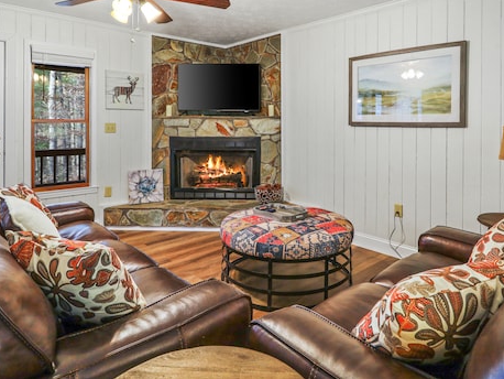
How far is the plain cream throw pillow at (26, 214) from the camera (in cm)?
161.8
